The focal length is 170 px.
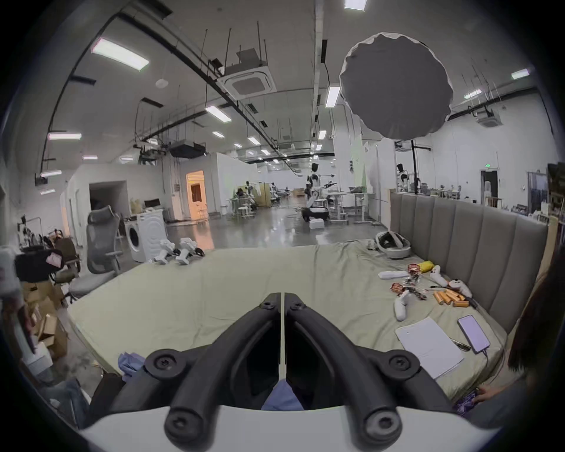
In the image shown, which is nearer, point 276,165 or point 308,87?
point 308,87

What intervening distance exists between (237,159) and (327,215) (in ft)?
18.61

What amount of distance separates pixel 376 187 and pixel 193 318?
404.5 cm

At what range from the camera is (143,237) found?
2.12 meters

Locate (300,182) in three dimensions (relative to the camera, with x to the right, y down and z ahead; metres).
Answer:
(0.798, -1.976, 7.420)

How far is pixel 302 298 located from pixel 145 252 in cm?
278.3

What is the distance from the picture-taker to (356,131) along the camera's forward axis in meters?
5.40

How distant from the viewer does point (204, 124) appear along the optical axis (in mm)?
6373

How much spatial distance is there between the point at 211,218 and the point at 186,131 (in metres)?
4.30

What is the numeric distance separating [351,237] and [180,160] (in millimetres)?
8304

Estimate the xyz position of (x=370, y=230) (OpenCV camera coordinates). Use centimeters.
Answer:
(183.3, 8.7, 317.7)

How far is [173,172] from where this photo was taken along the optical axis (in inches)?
263.21

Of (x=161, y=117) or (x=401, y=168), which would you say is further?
(x=161, y=117)

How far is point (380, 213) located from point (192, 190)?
7854 millimetres

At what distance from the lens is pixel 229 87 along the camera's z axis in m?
2.65

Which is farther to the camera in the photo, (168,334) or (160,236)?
(160,236)

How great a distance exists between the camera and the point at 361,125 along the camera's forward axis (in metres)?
5.62

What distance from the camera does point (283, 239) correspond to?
3.37 meters

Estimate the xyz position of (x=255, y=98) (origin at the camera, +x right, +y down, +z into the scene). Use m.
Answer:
(-1.148, -5.512, 5.818)

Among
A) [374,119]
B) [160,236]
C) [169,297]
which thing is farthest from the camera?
[160,236]

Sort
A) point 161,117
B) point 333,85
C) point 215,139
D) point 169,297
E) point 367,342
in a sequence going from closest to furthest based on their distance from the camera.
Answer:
point 367,342 → point 169,297 → point 333,85 → point 161,117 → point 215,139

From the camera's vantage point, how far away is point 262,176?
7.61 meters

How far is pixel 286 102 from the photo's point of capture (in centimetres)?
622.0
